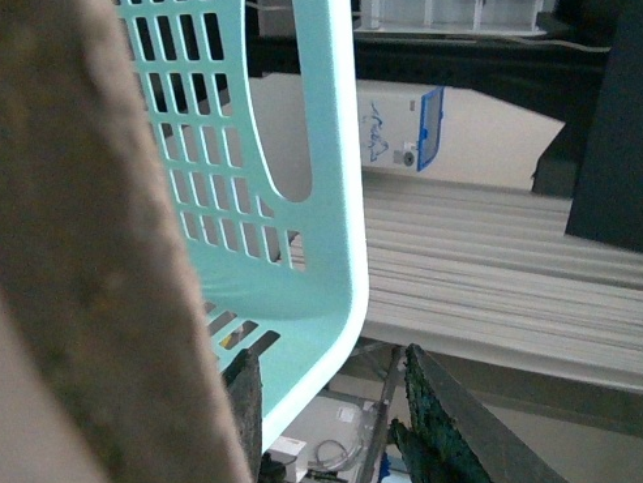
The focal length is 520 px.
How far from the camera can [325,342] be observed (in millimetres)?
268

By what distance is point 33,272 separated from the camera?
0.151 ft

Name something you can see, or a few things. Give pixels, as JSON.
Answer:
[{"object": "basket", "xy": [290, 107]}]

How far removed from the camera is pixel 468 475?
0.229ft

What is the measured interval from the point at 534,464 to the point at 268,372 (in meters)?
0.194

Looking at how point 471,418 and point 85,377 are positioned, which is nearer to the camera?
point 85,377

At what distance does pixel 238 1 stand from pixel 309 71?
4.0cm

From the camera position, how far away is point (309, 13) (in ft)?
0.689

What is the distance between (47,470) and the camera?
1.82 inches

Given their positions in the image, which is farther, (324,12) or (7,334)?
(324,12)

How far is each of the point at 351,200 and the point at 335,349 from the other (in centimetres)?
7.5

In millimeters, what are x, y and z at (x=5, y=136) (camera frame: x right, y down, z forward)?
(-27, -9, 44)

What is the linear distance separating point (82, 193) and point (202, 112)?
0.773ft

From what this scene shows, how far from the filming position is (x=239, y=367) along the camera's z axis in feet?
0.271

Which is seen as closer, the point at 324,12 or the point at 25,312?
the point at 25,312

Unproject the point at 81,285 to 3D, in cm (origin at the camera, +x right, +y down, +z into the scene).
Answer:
(-2.2, 0.4, 4.7)

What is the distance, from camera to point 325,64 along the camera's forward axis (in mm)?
217

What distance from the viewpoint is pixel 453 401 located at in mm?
78
